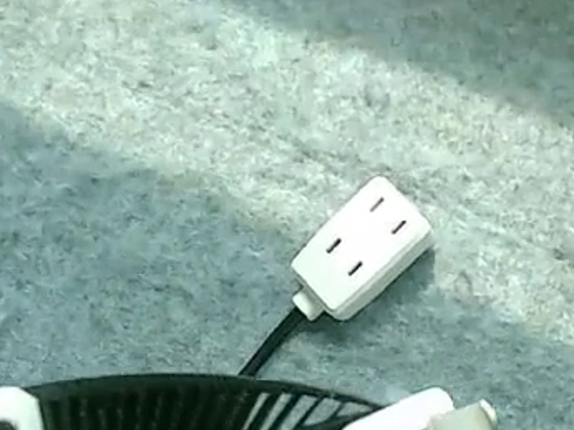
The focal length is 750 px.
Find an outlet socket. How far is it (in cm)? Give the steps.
Location: (362, 246)
Endpoints: (302, 310), (411, 200)
Apparent size = sqrt((411 - 302)^2 + (310 - 200)^2) = 155 px
True size: about 5.7 cm
Depth = focal length * true size / apparent size = 750 * 5.7 / 155 = 27.6 cm
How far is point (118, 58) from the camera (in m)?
0.311
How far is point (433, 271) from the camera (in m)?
0.291
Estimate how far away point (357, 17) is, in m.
0.312
